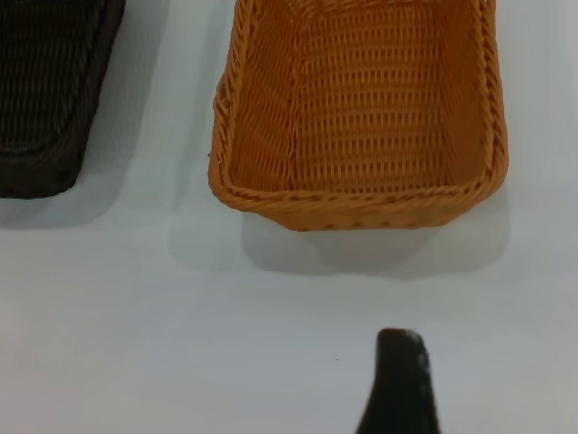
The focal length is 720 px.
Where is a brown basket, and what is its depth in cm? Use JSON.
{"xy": [362, 69], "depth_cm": 61.7}
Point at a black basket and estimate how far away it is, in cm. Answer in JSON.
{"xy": [20, 46], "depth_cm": 68.3}
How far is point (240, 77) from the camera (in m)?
0.524
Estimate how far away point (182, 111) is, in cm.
63.3
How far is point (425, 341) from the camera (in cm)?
11.7
